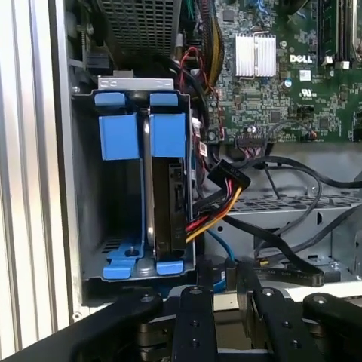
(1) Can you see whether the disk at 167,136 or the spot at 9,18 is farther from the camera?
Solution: spot at 9,18
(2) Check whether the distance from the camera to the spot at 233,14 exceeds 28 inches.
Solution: No
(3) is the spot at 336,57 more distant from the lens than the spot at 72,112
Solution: Yes
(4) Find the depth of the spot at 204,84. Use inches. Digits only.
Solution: 10.4
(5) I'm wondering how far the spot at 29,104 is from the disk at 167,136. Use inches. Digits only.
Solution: 8.6
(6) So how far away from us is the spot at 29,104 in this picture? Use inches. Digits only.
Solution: 13.0
